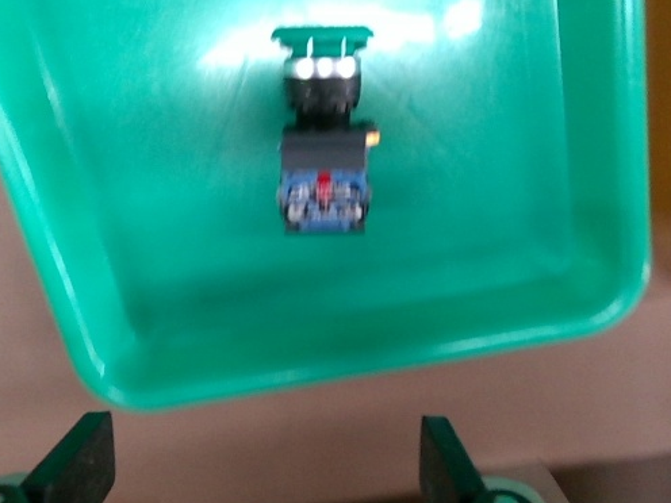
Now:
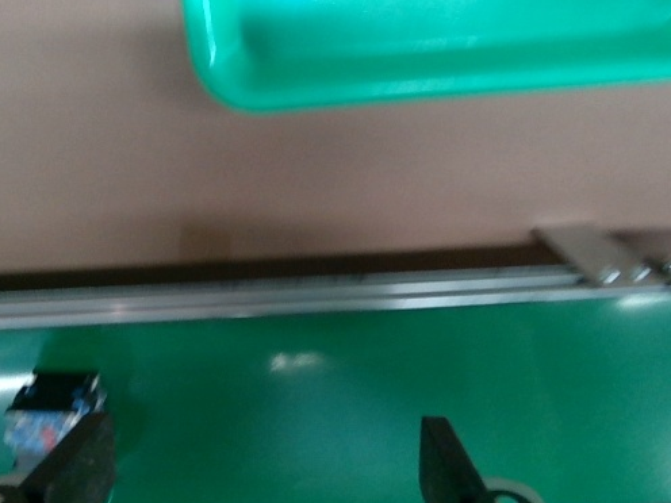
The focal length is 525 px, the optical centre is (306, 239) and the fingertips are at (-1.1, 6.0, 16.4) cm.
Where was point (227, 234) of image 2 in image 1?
out of view
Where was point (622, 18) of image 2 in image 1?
[517, 271]
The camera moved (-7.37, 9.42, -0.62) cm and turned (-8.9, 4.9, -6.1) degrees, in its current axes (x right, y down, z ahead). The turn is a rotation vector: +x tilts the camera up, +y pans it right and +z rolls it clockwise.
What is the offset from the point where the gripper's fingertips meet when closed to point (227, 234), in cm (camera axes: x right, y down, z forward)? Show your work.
Match in image 1: out of view, so can't triangulate
Depth ≈ 30.1 cm
Right of the camera = (x - centre x) * depth / focal length = (227 - 306) * 30.1 / 525 = -4.5 cm
Down from the camera = (y - centre y) * depth / focal length = (234 - 239) * 30.1 / 525 = -0.3 cm
Offset = (right, down, depth) - fingertips = (-4.5, -0.3, 30.1) - (-1.1, 6.0, 16.4) = (-3.4, -6.3, 13.7) cm
Between the fingers? no
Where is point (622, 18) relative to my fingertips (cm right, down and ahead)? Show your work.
Match in image 1: (517, 271)
Lens distortion: small
Corrected for the turn = (517, 271) rotated by (8.9, -4.9, 6.1) degrees = (466, 209)
Parallax in y = 209 - 18 = 191 px
Pixels from centre = 209 - 239 = -30 px
Depth = (focal length * move down - pixels from centre * move ahead) / parallax = (525 * 9.42 - (-30) * (-0.62)) / 191 = (4945.5 - 18.6) / 191 = 4926.9 / 191 = 25.8 cm
Right of the camera ≈ 15.7 cm
Down from the camera ≈ -11.0 cm
Offset = (right, down, depth) - fingertips = (15.7, -11.0, 25.8) - (-1.1, 6.0, 16.4) = (16.8, -17.0, 9.4) cm
Between the fingers? no
